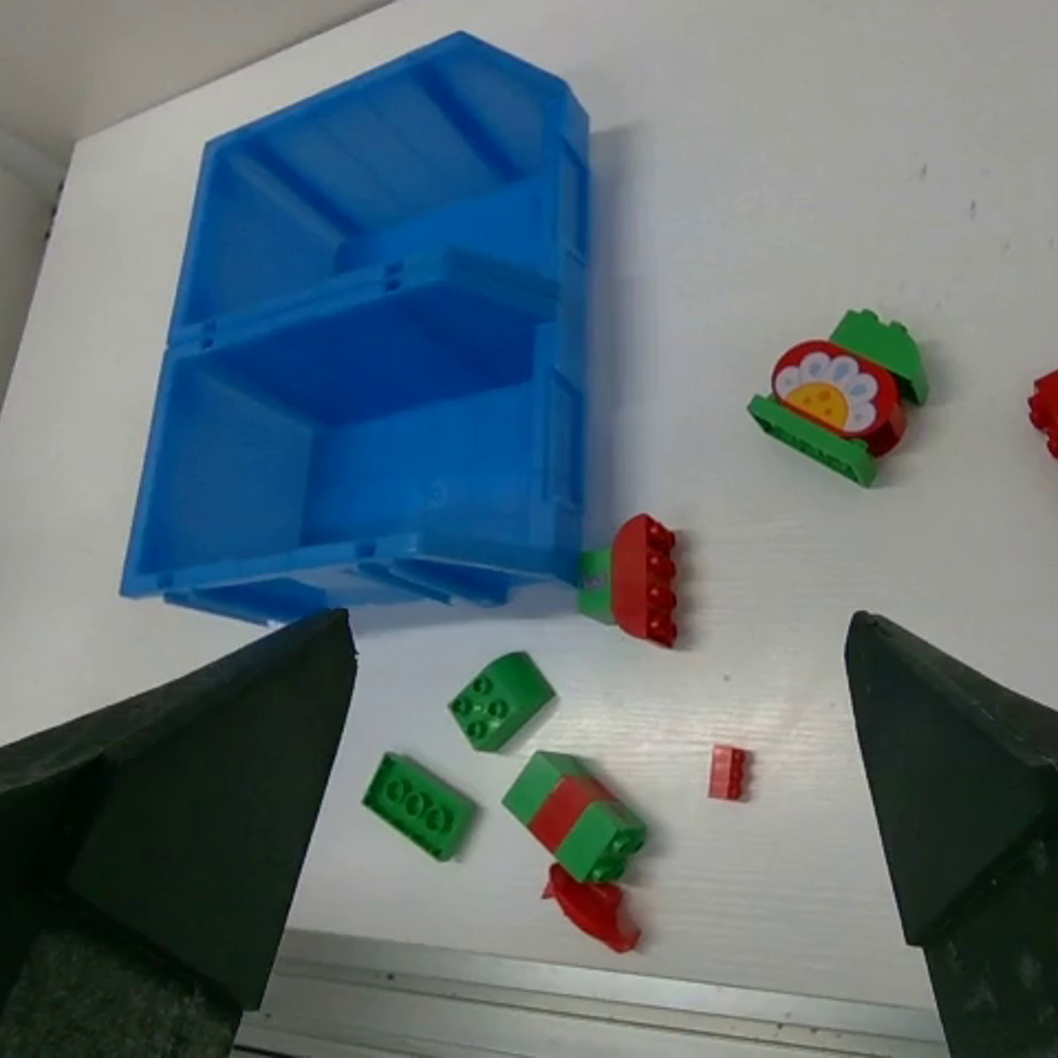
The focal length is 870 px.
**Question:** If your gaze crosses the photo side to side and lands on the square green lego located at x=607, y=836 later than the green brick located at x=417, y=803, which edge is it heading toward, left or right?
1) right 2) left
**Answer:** 1

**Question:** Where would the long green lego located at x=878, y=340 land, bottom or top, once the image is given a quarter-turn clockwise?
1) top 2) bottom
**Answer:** 2

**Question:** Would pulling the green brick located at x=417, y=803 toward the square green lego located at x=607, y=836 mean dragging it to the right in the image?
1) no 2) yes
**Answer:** 2

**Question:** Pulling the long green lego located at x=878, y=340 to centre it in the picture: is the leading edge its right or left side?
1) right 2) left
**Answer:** 2

